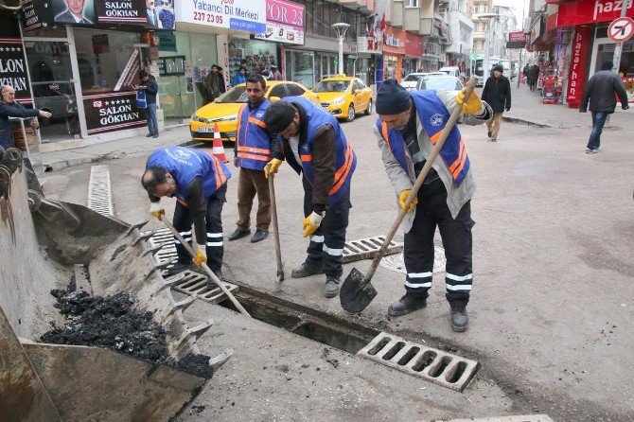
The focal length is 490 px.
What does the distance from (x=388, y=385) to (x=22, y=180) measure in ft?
9.30

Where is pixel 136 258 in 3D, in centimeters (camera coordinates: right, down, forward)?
(-127, 34, 345)

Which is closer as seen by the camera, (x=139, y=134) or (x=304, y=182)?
(x=304, y=182)

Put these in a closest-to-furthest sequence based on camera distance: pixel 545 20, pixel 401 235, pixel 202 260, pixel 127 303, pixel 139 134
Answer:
pixel 127 303, pixel 202 260, pixel 401 235, pixel 139 134, pixel 545 20

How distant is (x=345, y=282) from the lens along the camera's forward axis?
3604mm

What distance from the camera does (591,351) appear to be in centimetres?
308

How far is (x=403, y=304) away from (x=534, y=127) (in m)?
12.3

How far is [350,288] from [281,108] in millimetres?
1382

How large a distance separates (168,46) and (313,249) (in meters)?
12.4

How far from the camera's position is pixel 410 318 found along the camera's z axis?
3.58 meters

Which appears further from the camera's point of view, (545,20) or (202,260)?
(545,20)

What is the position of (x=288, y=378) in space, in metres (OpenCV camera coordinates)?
(-0.17, 0.99, 2.91)

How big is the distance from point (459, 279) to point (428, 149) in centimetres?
92

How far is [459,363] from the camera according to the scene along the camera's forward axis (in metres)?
3.02

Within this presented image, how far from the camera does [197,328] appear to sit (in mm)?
2432

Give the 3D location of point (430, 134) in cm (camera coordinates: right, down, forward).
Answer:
(72, -49, 312)

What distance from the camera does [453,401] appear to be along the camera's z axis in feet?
8.82

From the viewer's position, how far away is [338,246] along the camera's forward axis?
160 inches

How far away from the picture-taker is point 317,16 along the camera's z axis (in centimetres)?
2569

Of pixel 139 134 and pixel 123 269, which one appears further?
pixel 139 134

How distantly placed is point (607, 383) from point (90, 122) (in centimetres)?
1195

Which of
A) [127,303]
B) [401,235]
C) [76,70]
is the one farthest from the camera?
[76,70]

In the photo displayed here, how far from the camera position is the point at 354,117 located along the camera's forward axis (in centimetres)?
1742
